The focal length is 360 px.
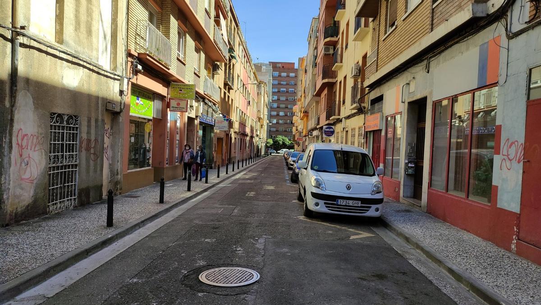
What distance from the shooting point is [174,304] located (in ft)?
12.3

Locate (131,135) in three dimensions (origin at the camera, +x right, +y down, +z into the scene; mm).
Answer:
(-4665, -559, 12141)

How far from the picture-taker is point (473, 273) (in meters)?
4.93

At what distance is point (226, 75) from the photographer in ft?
96.2

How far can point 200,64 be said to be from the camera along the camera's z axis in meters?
20.2

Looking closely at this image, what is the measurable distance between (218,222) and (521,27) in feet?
21.9

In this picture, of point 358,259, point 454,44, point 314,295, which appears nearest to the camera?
point 314,295

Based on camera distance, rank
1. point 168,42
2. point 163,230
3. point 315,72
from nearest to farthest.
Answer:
1. point 163,230
2. point 168,42
3. point 315,72

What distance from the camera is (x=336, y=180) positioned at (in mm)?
8477

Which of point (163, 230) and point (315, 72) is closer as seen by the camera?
point (163, 230)

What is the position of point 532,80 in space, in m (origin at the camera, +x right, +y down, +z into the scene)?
(4.21, -1.16, 5.82)

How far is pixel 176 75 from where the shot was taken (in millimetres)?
15188

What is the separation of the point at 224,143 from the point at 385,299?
2725 cm

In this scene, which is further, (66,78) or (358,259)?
(66,78)

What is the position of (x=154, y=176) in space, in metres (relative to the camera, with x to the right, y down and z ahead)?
(-4.82, 1.00, 15.09)

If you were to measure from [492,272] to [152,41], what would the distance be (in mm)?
12003

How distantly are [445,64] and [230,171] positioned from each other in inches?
695

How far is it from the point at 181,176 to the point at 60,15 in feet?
34.5

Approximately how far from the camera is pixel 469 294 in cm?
449

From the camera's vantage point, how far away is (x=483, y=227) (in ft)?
22.7

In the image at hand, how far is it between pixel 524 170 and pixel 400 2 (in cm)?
856

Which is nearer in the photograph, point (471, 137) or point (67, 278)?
point (67, 278)

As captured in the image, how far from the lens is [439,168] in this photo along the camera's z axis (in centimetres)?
942
